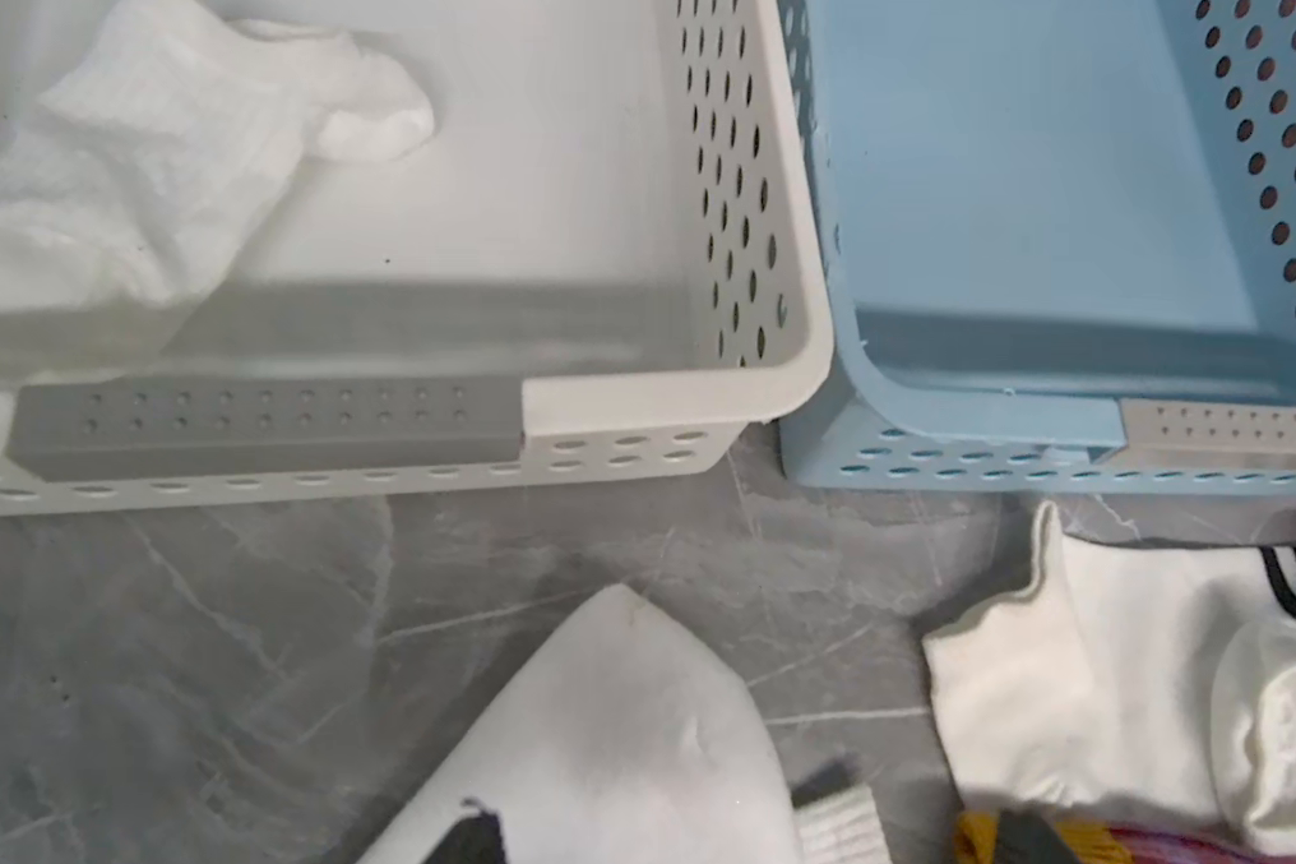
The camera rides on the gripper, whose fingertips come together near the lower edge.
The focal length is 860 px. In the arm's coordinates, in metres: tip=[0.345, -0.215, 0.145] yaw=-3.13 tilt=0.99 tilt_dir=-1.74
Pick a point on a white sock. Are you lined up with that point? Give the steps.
White sock: at (623, 768)
Going straight down, the gripper lands at: (628, 862)
Gap right in the image ≈ -0.004 m
Gap up in the image ≈ 0.018 m
Image right, in the arm's axes = (cos(yaw), sin(yaw)) = (cos(-3.13), sin(-3.13)) = (-1.000, -0.012)
Image up, in the arm's axes = (-sin(yaw), cos(yaw)) = (0.012, -1.000)
Move = gap right * image right + gap up * image up = -0.004 * (-1.000, -0.012) + 0.018 * (0.012, -1.000) = (0.004, -0.018) m
New position = tip + move = (0.345, -0.215) + (0.004, -0.018) = (0.349, -0.233) m
Distance to move = sqrt(0.004^2 + (-0.018)^2) = 0.018 m
Lined up (within 0.02 m)? 0.018 < 0.02, so yes
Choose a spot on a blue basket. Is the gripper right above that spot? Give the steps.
Blue basket: at (1167, 253)
Going straight down, the gripper lands at: (628, 862)
Gap right in the image ≈ 0.192 m
Gap up in the image ≈ 0.194 m
Image right, in the arm's axes = (cos(yaw), sin(yaw)) = (cos(-3.13), sin(-3.13)) = (-1.000, -0.012)
Image up, in the arm's axes = (-sin(yaw), cos(yaw)) = (0.012, -1.000)
Move = gap right * image right + gap up * image up = 0.192 * (-1.000, -0.012) + 0.194 * (0.012, -1.000) = (-0.190, -0.196) m
New position = tip + move = (0.345, -0.215) + (-0.190, -0.196) = (0.155, -0.411) m
Distance to move = sqrt((-0.190)^2 + (-0.196)^2) = 0.273 m
Lined up (within 0.02 m)? 0.273 >= 0.02, so no
